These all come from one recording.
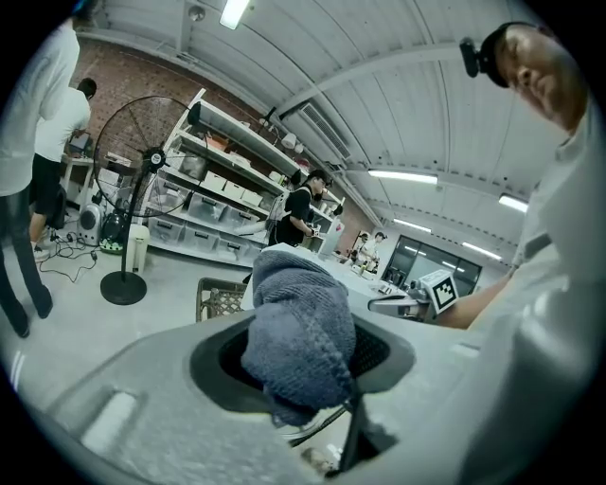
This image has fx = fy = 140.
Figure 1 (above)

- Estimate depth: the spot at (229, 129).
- 1.53 m
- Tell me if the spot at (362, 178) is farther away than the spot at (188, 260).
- Yes
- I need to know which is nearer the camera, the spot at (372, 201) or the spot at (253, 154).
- The spot at (253, 154)
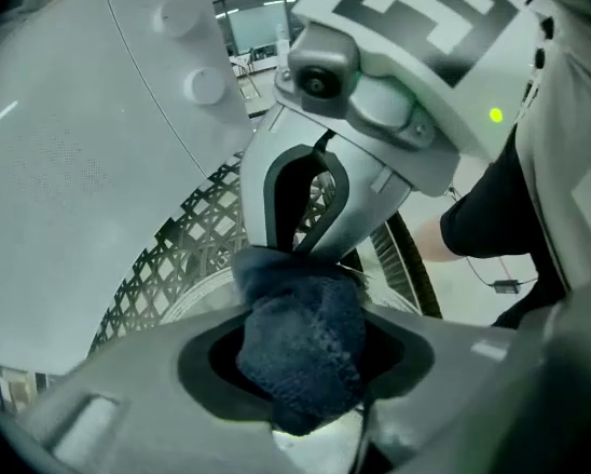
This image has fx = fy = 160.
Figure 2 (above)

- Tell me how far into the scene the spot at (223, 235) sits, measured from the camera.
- 0.18 m
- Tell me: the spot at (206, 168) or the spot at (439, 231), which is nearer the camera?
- The spot at (206, 168)
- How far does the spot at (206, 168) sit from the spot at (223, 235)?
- 0.09 m
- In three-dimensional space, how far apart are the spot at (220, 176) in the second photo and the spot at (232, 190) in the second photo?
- 0.05 m
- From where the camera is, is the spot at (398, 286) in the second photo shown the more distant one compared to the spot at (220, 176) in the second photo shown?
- No
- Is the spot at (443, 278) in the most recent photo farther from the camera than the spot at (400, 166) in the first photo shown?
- No
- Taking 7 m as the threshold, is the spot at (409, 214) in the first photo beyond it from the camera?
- No
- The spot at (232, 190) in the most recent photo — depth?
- 0.21 m
